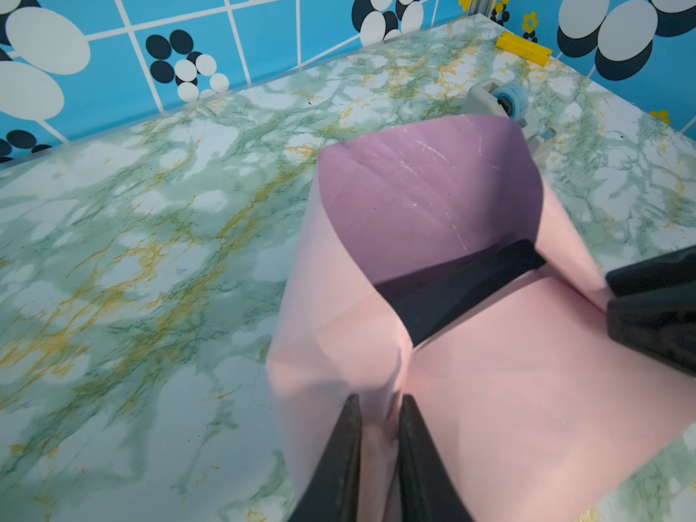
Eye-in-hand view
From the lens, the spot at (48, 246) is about 28.4 cm away.
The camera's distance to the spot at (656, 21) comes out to 38.7 cm.
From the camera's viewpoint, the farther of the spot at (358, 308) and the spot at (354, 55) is the spot at (354, 55).
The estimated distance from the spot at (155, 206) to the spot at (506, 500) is 34.3 cm.
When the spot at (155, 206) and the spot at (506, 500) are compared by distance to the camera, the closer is the spot at (506, 500).
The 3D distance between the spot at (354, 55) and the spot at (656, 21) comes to 46.8 cm.
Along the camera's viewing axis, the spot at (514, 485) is 8.5 cm out.
